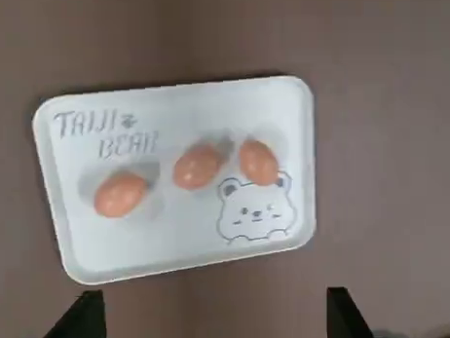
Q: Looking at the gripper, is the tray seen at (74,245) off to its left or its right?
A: left
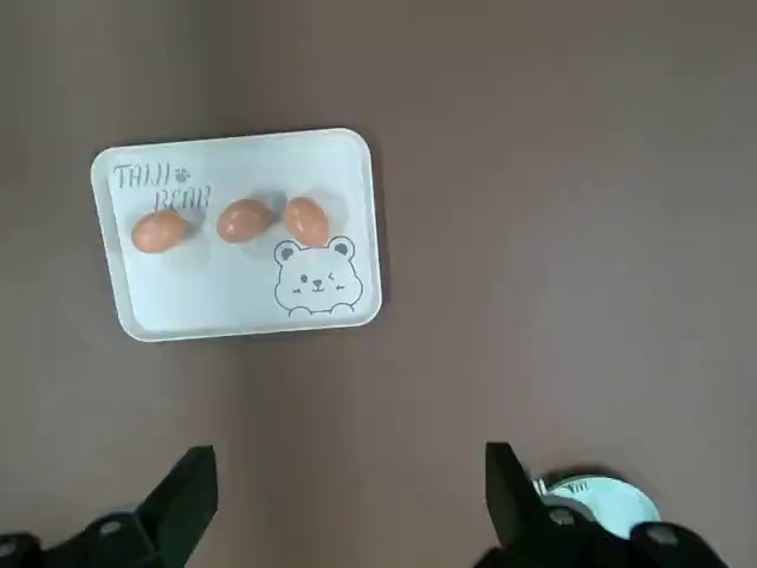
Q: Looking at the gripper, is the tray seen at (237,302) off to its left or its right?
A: left
